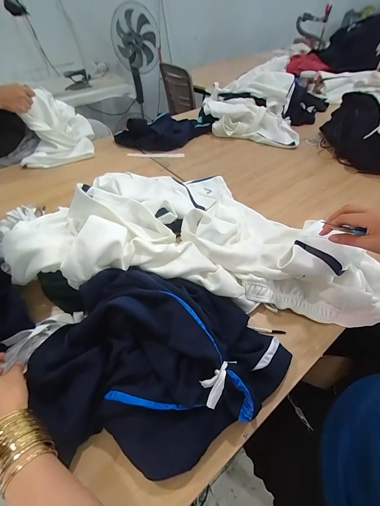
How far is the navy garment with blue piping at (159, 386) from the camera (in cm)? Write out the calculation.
Opposite edges: (201, 286), (66, 465)
Physical size ≈ 36.3 cm
Size in pixels = sqrt((201 - 66)^2 + (465 - 286)^2) = 224 px
Focal length ≈ 220 px
Distance = focal length * physical size / size in pixels = 220 * 36.3 / 224 = 35.7 cm
